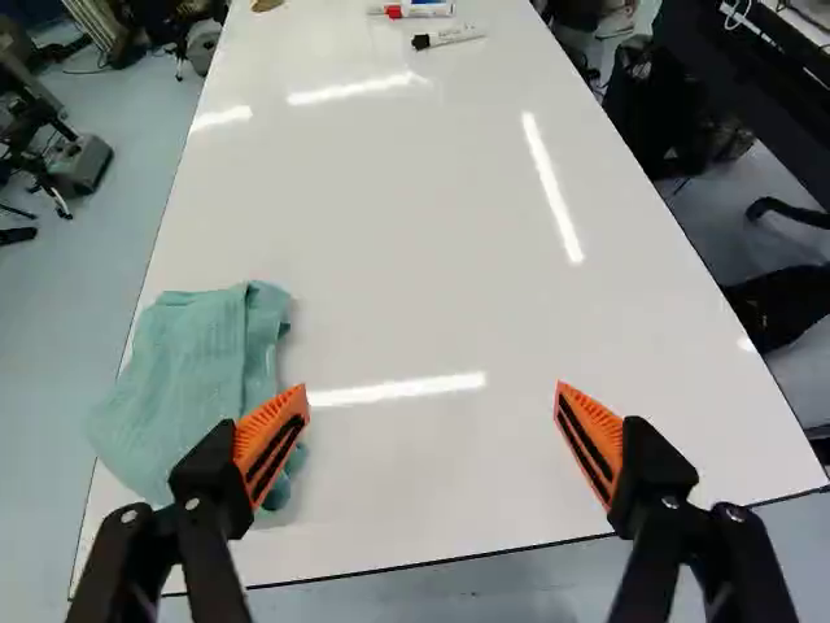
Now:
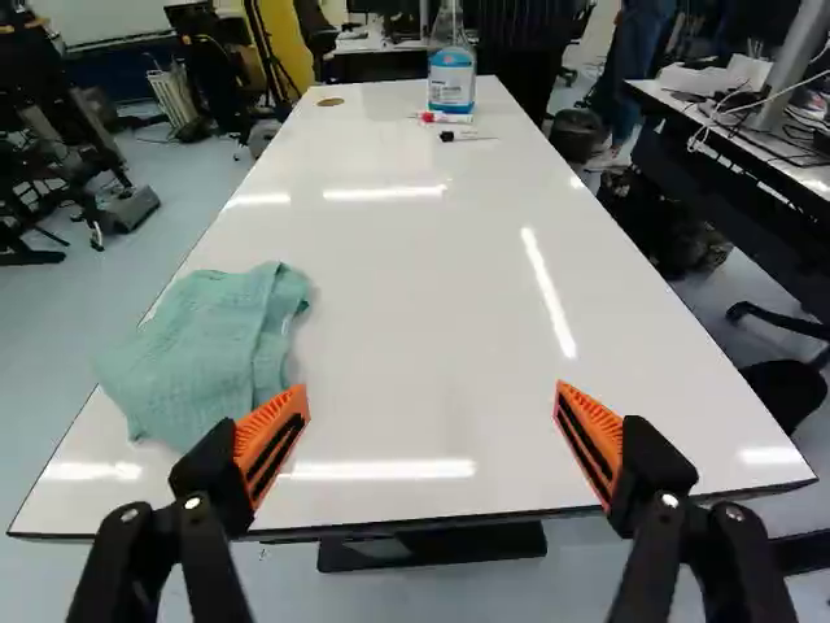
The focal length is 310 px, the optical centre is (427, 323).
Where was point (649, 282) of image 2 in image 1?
[674, 254]
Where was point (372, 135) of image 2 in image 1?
[327, 54]
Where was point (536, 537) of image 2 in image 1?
hidden
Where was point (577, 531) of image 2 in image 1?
hidden
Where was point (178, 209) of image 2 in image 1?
[134, 154]
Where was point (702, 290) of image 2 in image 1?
[722, 187]
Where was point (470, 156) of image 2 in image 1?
[453, 73]
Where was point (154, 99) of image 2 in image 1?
[69, 16]
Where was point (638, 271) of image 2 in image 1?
[662, 239]
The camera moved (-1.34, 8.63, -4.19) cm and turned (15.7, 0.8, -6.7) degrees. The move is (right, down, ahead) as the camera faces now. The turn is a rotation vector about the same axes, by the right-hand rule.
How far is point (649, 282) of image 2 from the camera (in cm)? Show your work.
Match in image 1: (674, 254)
Lens distortion: small
Corrected for the turn = (674, 254) rotated by (-15.7, -0.8, 6.7) degrees = (666, 368)
Shift in y = 368 − 282 = 86 px
Pixels from centre = 368 − 323 = 45 px
Depth = (focal length × move down − pixels from centre × move ahead) / shift = (310 × 8.63 − 45 × (-4.19)) / 86 = (2675.3 − (-188.55)) / 86 = 2863.85 / 86 = 33.3 cm
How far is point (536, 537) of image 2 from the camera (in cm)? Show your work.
Match in image 1: hidden, so can't triangulate
Estimated depth ≈ 79.6 cm
